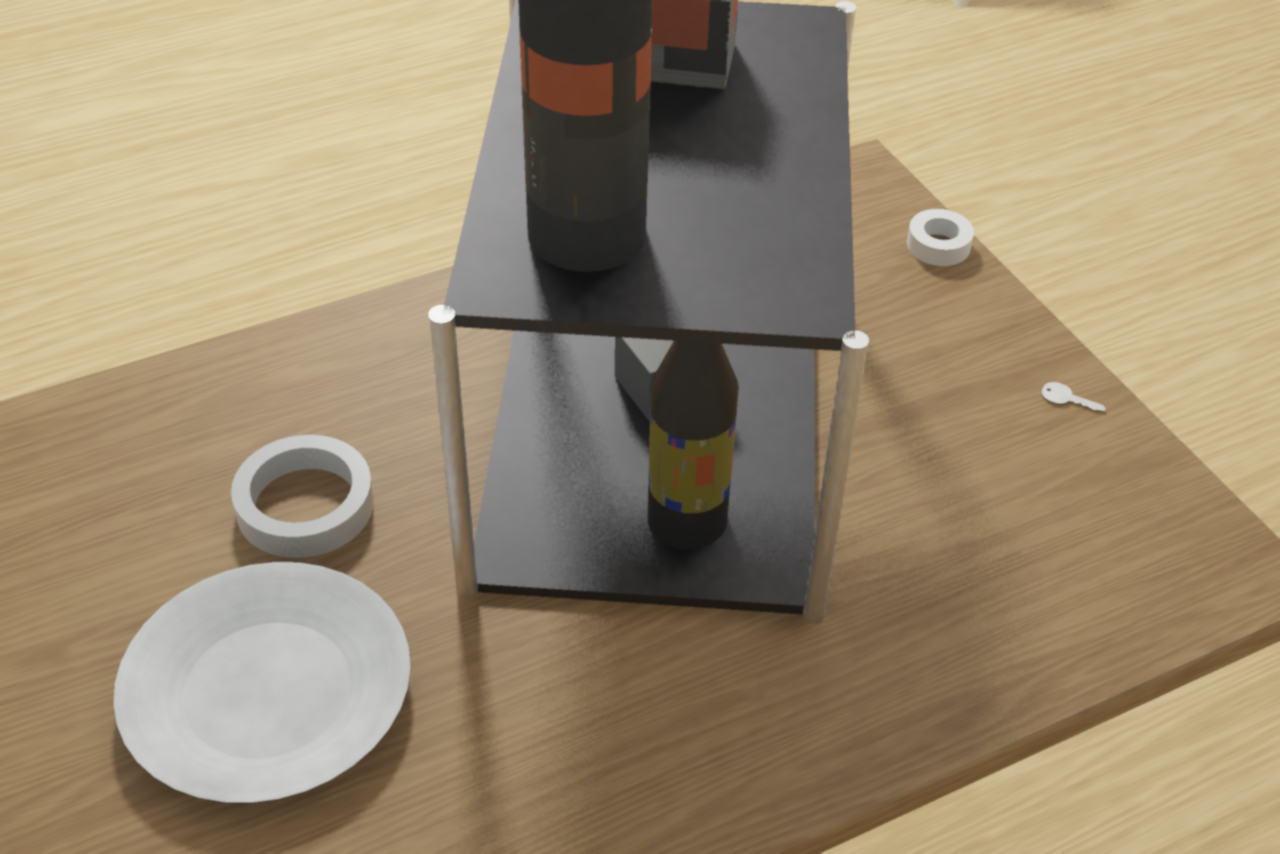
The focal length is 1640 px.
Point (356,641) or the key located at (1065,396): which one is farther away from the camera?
Of point (356,641) and the key located at (1065,396), the more remote from the camera is the key located at (1065,396).
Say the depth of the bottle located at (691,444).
From the viewpoint of this photo, the bottle located at (691,444) is 112.1 cm away.
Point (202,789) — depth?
The distance from the camera to point (202,789) is 104.3 cm.
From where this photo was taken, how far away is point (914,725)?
The z-distance from the camera to point (914,725) is 110.8 cm.
